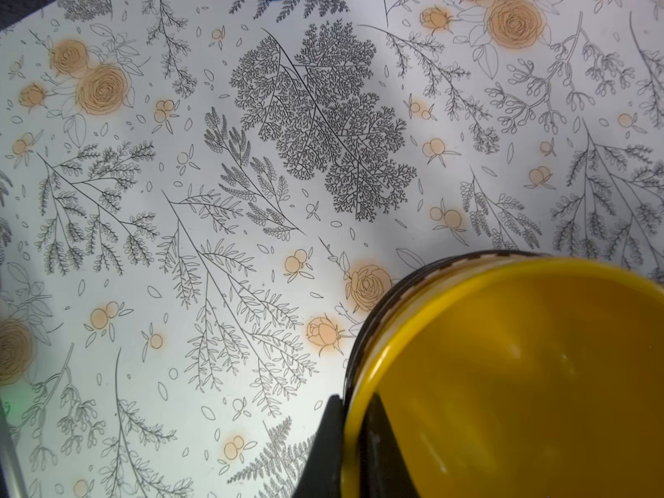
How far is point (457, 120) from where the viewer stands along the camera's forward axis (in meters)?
0.185

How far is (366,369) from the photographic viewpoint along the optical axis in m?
0.075

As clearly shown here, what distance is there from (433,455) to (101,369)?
0.668ft

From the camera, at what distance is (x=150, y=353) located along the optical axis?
186 millimetres

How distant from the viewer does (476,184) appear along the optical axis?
6.96 inches

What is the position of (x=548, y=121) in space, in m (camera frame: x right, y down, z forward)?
(0.145, -0.080, 0.177)

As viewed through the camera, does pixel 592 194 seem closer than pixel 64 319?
Yes

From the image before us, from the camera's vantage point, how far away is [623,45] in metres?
0.179

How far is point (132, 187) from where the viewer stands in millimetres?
206

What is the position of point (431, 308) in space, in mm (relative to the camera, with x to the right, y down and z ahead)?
(26, 14, 70)

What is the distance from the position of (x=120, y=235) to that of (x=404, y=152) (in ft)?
0.661

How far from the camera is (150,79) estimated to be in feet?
0.718

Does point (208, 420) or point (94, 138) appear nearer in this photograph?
point (208, 420)

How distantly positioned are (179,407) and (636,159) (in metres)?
0.325

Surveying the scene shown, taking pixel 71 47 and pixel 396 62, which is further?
pixel 71 47

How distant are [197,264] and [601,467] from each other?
0.713ft

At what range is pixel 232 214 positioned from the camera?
7.64 inches
